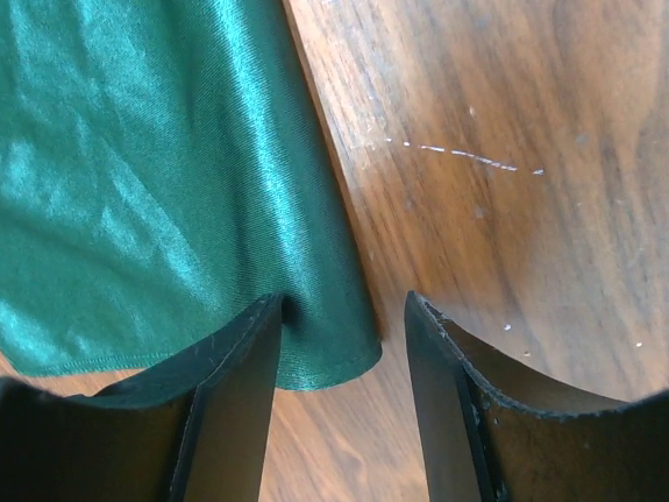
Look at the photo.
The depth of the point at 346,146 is 141 mm.
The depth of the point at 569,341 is 142 mm.
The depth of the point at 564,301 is 137 mm.
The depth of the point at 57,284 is 224 mm.
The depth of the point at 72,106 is 171 mm.
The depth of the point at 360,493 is 213 mm.
